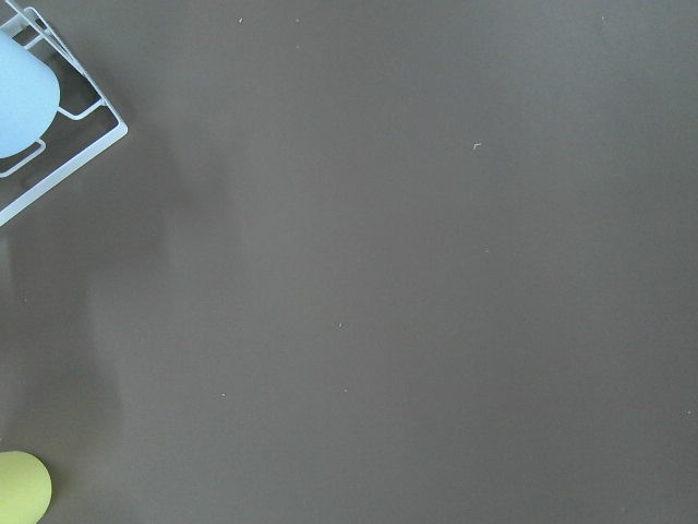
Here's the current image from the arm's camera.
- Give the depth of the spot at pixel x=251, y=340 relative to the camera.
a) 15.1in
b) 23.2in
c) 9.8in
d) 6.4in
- a)
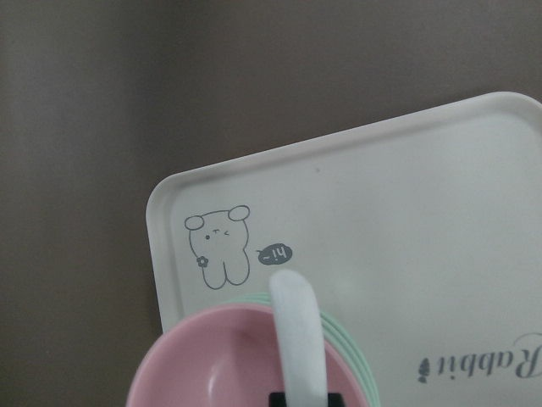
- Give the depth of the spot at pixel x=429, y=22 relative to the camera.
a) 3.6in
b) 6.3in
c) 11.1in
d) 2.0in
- c)
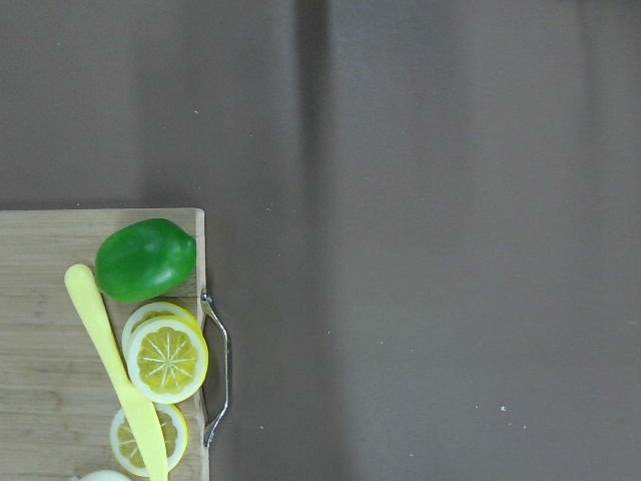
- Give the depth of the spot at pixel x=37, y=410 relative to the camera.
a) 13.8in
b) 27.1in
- a)
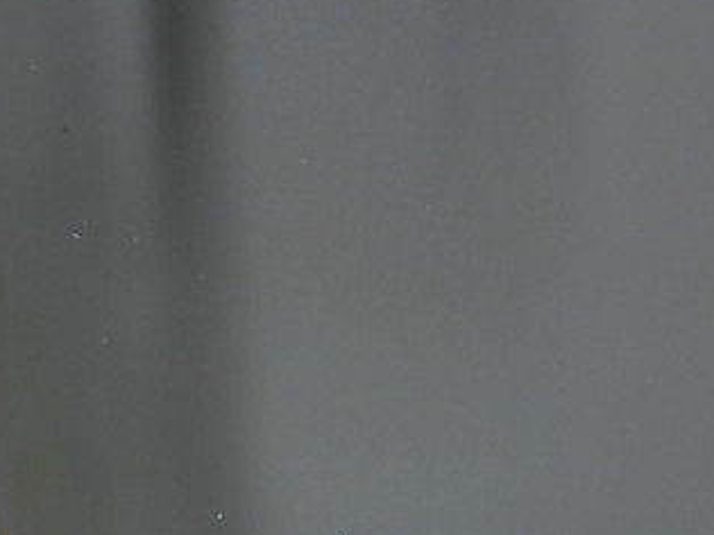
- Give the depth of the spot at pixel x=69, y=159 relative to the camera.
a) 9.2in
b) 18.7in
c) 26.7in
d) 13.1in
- d)
